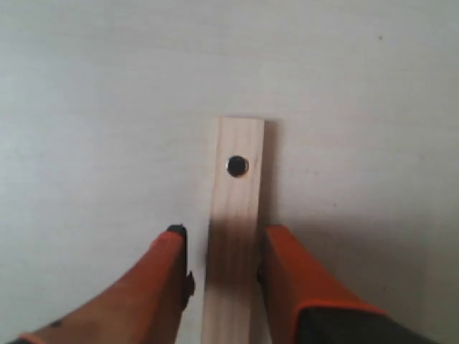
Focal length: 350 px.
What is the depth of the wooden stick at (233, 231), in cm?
12.2
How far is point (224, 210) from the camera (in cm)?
12.1
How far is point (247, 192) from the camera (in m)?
0.121
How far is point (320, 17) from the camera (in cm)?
13.2
